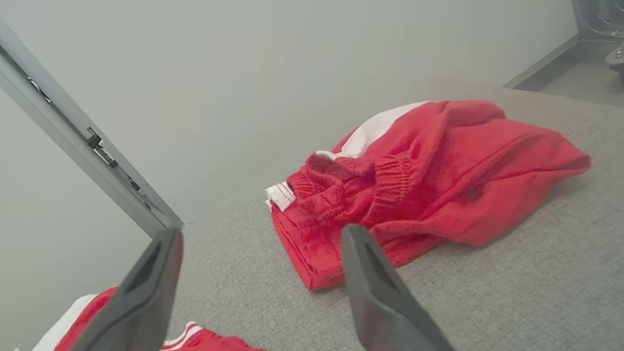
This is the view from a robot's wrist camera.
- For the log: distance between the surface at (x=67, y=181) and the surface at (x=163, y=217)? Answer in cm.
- 18.6 centimetres
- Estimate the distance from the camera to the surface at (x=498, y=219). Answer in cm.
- 22.1 centimetres
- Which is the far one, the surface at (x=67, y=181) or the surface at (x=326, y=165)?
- the surface at (x=67, y=181)
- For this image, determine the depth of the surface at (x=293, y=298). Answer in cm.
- 25.6 centimetres
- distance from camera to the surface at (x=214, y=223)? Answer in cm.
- 41.7 centimetres
